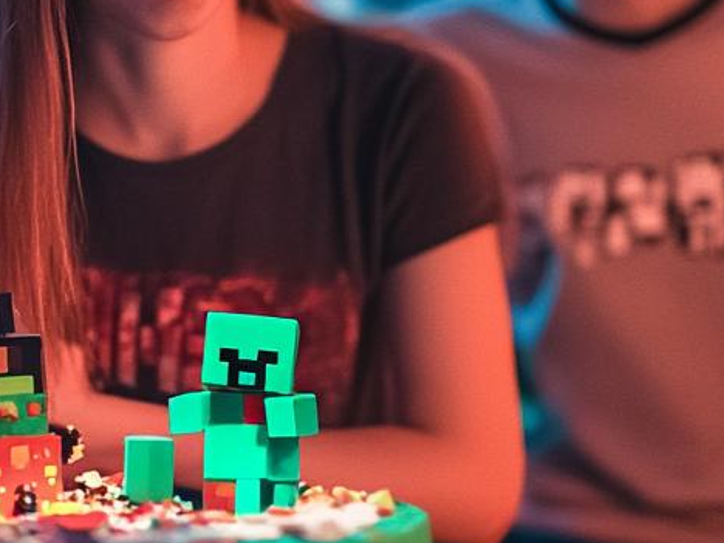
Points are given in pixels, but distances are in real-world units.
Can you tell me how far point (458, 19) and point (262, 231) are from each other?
81 cm

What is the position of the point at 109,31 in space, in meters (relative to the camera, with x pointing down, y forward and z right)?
(-0.21, 1.24, -0.22)

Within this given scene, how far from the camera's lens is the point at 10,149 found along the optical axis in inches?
47.5

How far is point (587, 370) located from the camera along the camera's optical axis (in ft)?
6.32

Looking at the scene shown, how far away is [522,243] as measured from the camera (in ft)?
6.38

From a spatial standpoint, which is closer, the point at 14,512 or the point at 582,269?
the point at 14,512

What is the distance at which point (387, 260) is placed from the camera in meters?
1.33

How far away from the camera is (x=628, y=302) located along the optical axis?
190cm

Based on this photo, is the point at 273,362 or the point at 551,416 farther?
the point at 551,416

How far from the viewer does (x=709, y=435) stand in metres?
1.90

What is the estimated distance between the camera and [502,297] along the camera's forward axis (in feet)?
4.39

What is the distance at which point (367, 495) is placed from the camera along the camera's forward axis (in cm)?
109

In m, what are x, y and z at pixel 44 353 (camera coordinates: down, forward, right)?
(0.06, 1.12, -0.25)

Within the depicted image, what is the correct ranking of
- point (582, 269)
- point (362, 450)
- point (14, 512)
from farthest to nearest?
point (582, 269), point (362, 450), point (14, 512)

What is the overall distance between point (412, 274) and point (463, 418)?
13 centimetres

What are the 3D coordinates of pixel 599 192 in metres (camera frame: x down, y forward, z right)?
(-0.10, 1.91, 0.29)

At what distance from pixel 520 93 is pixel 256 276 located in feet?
2.41

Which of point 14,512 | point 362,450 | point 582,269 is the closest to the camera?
point 14,512

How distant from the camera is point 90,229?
1.28m

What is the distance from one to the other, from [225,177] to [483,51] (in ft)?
2.46

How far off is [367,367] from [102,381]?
24 centimetres

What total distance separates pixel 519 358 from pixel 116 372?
83 cm

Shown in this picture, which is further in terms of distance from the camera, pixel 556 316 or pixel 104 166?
pixel 556 316
